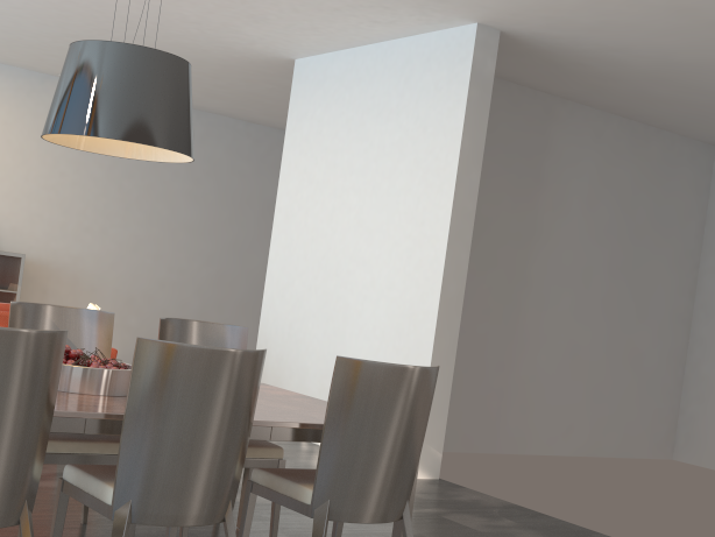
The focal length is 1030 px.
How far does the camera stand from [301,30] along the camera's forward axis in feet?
26.1

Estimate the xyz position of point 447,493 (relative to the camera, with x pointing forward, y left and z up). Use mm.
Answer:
(6710, -582, -1457)

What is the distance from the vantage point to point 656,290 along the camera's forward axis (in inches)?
400

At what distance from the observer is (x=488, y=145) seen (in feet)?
28.7

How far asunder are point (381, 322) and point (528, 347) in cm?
208

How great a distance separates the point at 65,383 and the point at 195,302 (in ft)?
29.3

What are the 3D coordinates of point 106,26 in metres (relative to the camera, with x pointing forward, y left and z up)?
(8.57, 2.10, 2.03)

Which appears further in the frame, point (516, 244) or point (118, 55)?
point (516, 244)

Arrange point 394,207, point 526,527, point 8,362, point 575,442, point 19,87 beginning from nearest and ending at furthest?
1. point 8,362
2. point 526,527
3. point 394,207
4. point 575,442
5. point 19,87

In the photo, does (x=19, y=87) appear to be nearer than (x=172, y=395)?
No

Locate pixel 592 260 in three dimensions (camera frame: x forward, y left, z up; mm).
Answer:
(9594, -2129, 71)

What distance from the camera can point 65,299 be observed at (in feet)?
37.5

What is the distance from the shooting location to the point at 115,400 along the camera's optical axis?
3516 mm

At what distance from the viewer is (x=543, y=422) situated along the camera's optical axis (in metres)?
9.35

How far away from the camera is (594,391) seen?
383 inches

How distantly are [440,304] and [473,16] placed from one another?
6.38ft

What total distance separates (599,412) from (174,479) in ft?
23.7

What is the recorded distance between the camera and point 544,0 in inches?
257

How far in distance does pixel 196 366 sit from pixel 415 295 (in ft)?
14.1

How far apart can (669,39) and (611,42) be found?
40 centimetres

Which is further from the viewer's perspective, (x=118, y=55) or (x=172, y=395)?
(x=118, y=55)

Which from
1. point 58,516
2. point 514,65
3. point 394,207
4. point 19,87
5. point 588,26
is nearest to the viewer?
point 58,516

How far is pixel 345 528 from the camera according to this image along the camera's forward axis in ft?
17.2
